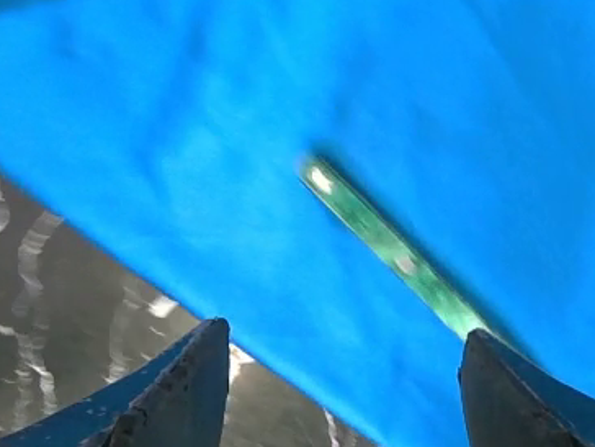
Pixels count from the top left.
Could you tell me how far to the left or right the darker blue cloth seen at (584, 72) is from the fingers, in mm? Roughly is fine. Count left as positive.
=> -88
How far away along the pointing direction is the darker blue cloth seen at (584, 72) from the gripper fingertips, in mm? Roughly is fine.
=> 118
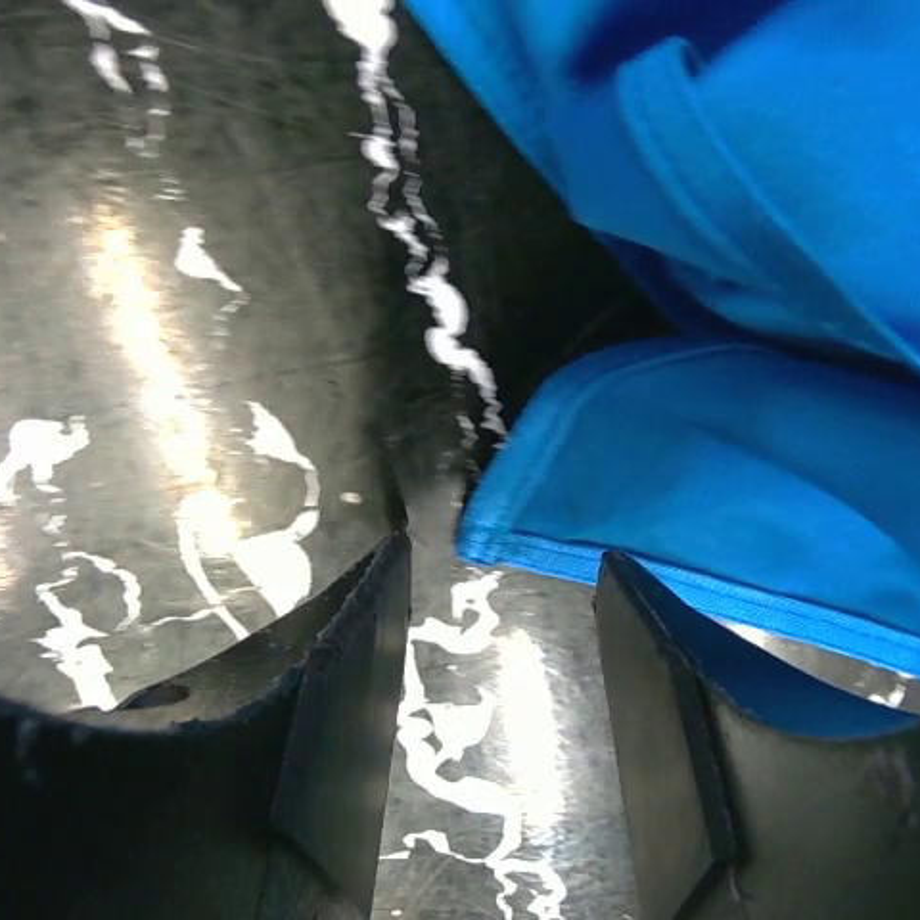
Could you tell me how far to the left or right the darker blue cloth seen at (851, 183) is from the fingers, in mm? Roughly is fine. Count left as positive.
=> -39
